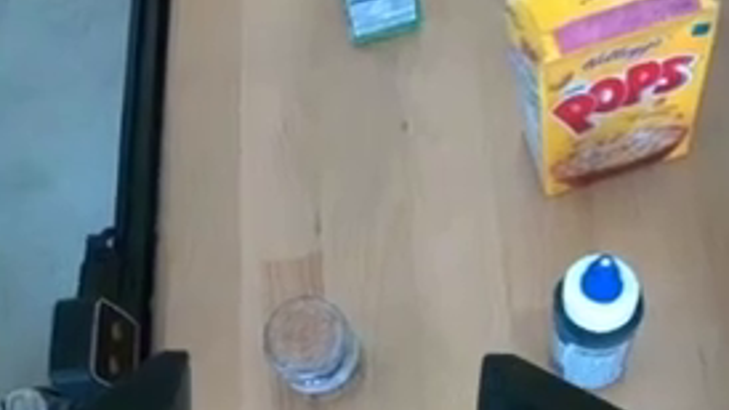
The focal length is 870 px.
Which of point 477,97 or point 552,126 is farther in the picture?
point 477,97

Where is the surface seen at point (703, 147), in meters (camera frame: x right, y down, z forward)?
(0.169, -0.028, 0.459)

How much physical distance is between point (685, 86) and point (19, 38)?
1.59 meters

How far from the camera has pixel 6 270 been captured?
1.48 m

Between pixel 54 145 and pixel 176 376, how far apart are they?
5.243 ft

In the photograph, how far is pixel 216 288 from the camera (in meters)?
0.47

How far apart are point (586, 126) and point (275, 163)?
0.18 m

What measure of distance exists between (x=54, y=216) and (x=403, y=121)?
3.860 ft

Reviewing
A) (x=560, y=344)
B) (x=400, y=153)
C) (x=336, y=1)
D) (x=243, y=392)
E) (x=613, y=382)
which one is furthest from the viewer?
(x=336, y=1)

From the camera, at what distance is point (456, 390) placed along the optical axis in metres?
0.42

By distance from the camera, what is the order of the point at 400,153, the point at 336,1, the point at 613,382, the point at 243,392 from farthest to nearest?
the point at 336,1 > the point at 400,153 > the point at 243,392 > the point at 613,382

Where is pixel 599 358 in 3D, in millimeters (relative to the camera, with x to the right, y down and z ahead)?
(96, 64, 368)

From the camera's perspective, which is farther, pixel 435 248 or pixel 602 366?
pixel 435 248

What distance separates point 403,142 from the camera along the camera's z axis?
49.1 centimetres

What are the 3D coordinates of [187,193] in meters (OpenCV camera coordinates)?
(-0.105, -0.007, 0.501)

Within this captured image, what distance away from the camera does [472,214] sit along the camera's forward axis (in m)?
0.47

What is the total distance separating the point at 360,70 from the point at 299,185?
0.08 metres

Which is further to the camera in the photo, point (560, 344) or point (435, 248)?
point (435, 248)

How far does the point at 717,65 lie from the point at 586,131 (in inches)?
4.35

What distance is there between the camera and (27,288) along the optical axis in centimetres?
145.9

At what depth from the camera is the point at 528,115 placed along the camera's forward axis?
0.42m

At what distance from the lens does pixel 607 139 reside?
0.42 meters

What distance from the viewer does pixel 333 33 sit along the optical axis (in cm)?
53.1
